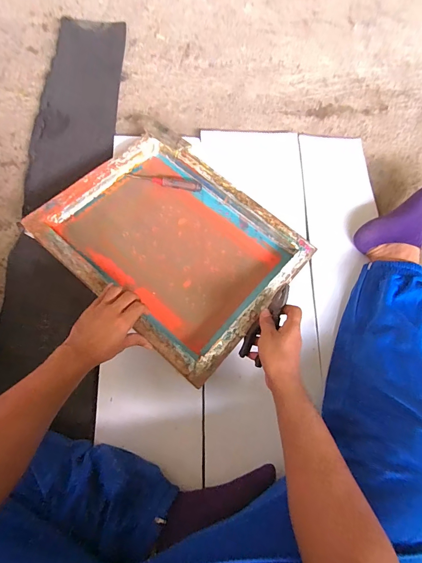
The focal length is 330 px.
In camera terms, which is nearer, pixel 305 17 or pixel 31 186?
pixel 31 186

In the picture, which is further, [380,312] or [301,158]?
[301,158]

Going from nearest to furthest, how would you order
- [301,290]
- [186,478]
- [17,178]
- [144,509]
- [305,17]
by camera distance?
[144,509] → [186,478] → [301,290] → [17,178] → [305,17]

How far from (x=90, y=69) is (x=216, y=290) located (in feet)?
2.13

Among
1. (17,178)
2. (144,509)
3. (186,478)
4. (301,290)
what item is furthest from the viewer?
(17,178)

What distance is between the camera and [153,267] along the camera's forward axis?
66.7 cm

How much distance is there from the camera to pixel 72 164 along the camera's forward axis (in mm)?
758

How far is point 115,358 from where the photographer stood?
628 mm

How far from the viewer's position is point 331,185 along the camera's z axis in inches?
29.26

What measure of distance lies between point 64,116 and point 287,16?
67.2 cm

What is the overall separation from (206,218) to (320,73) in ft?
1.71

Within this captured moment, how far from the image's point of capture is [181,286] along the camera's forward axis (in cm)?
65.4

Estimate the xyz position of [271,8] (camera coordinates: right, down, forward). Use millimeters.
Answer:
(169, -765, 917)

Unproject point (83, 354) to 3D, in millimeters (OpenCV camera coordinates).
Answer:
(-189, 108, 483)

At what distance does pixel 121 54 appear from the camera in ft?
2.79

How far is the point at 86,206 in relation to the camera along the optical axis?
2.291ft

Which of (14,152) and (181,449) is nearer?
(181,449)

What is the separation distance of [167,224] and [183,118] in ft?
1.02

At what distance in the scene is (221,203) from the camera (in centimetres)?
72.7

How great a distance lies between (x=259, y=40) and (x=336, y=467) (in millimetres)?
1012

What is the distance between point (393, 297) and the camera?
1.909 feet

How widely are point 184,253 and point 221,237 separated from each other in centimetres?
9.0

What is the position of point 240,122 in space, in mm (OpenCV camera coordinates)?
(73, -396, 814)
